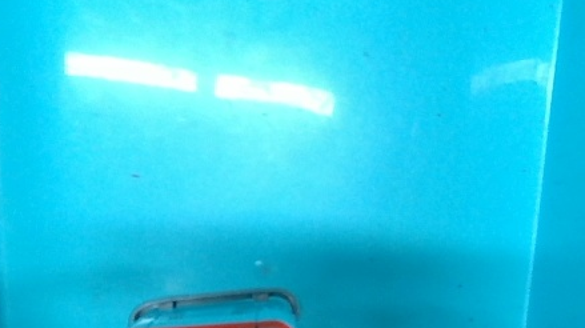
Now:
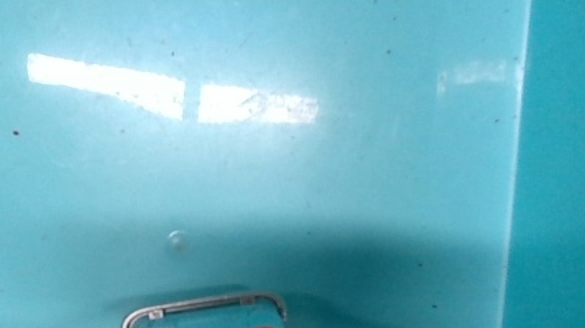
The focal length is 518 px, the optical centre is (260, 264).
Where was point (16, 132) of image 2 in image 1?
[136, 174]
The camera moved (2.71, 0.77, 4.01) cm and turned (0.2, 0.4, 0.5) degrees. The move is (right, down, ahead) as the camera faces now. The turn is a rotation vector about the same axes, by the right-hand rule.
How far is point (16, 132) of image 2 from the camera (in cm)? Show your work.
In image 1: (136, 174)
Lens distortion: small
With the camera's turn undone = (136, 174) rotated by (-0.2, -0.4, -0.5) degrees = (131, 177)
Disparity in x = 131 − 16 = 115 px
Pixels from centre = 131 − 260 = -129 px
Depth = (focal length × move right − pixels from centre × move ahead) ÷ disparity = (518 × 2.71 − (-129) × 4.01) ÷ 115 = (1403.78 − (-517.29)) ÷ 115 = 1921.07 ÷ 115 = 16.7 cm
